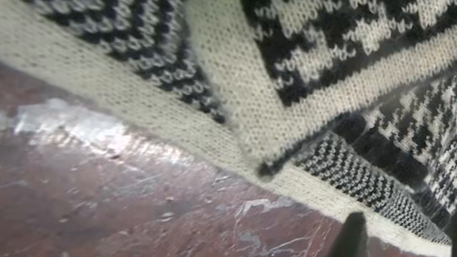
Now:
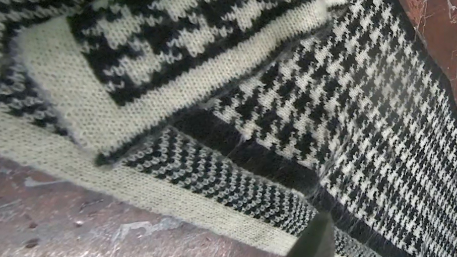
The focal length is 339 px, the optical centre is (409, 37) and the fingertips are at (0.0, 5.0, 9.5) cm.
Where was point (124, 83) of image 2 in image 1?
[293, 80]
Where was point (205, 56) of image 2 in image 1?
[379, 54]
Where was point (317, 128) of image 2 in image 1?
[433, 120]
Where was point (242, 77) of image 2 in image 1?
[412, 84]
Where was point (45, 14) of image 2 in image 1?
out of view
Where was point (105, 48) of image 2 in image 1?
[279, 36]
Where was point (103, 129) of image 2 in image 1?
[268, 133]
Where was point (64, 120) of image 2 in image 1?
[232, 121]
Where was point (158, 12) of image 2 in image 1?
out of view
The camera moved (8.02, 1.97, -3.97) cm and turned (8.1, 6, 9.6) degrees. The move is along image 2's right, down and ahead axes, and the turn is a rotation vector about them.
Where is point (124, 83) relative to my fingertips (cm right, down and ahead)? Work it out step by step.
Same point in image 1: (293, 80)
Lens distortion: small
With the camera's turn undone = (293, 80) rotated by (-8.1, -6, -9.6) degrees = (261, 156)
Shift in x = 261 - 124 = 137 px
Pixels from centre = 261 - 409 = -148 px
Depth = (focal length * move right - pixels from centre * move ahead) / shift = (339 * 8.02 - (-148) * (-3.97)) / 137 = (2718.78 - 587.56) / 137 = 2131.22 / 137 = 15.6 cm
Right of the camera = (x - centre x) * depth / focal length = (124 - 409) * 15.6 / 339 = -13.1 cm
Down from the camera = (y - centre y) * depth / focal length = (83 - 37) * 15.6 / 339 = 2.1 cm
Offset = (right, down, depth) - fingertips = (-13.1, 2.1, 15.6) - (0.0, 5.0, 9.5) = (-13.1, -2.9, 6.1) cm
Between the fingers? no
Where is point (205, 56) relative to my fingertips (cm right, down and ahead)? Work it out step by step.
Same point in image 1: (379, 54)
Lens distortion: small
With the camera's turn undone = (379, 54) rotated by (-8.1, -6, -9.6) degrees = (349, 111)
Shift in x = 349 - 205 = 144 px
Pixels from centre = 349 - 409 = -60 px
Depth = (focal length * move right - pixels from centre * move ahead) / shift = (339 * 8.02 - (-60) * (-3.97)) / 144 = (2718.78 - 238.2) / 144 = 2480.58 / 144 = 17.2 cm
Right of the camera = (x - centre x) * depth / focal length = (205 - 409) * 17.2 / 339 = -10.4 cm
Down from the camera = (y - centre y) * depth / focal length = (56 - 37) * 17.2 / 339 = 1.0 cm
Offset = (right, down, depth) - fingertips = (-10.4, 1.0, 17.2) - (0.0, 5.0, 9.5) = (-10.4, -4.0, 7.7) cm
Between the fingers? no
